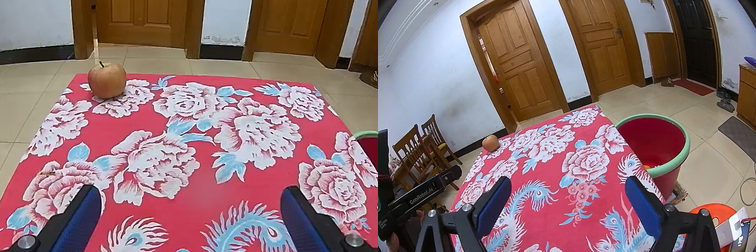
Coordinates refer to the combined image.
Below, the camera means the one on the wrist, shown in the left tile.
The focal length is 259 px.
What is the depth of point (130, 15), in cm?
200.9
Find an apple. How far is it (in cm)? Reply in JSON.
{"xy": [106, 80], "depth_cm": 42.3}
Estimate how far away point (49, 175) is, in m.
0.294
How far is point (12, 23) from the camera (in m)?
1.587
